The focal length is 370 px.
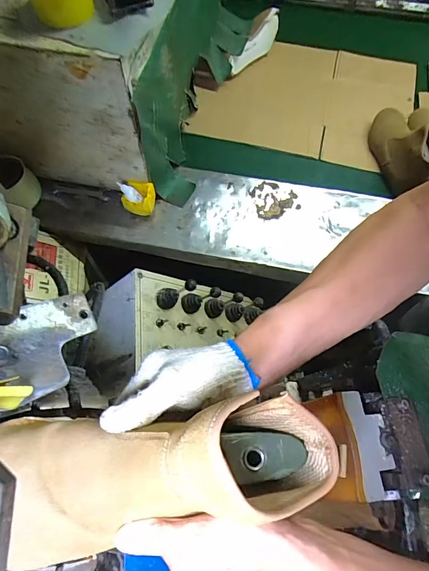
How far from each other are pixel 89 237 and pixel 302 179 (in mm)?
577

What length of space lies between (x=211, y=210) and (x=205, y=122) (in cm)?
31.6

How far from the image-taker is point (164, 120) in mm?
819

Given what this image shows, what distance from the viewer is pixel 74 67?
1.986 feet

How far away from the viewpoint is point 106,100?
65.5 centimetres

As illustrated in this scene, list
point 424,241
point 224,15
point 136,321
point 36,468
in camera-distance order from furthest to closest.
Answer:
point 224,15, point 136,321, point 424,241, point 36,468

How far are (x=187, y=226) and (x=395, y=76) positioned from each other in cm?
78.5

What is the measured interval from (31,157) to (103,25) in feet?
1.179

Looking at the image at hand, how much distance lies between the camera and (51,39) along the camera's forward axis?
0.598 metres

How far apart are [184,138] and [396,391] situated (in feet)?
2.718

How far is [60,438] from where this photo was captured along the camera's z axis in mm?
301

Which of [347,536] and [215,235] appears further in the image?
[215,235]

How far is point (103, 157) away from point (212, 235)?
0.929 feet

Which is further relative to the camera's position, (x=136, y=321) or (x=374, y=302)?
(x=136, y=321)

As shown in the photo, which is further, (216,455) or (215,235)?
(215,235)

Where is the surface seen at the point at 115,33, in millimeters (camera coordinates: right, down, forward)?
(-160, -409, 606)

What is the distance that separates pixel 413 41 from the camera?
1.122m

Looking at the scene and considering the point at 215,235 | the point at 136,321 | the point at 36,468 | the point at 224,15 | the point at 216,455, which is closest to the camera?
the point at 216,455

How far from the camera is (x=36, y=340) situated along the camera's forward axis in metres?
0.352

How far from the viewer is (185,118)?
3.359ft

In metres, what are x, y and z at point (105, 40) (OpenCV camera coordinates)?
(-0.177, -0.397, 0.605)

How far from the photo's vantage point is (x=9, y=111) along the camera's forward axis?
721 millimetres

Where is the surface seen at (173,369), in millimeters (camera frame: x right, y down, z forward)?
(-35, 73, 321)
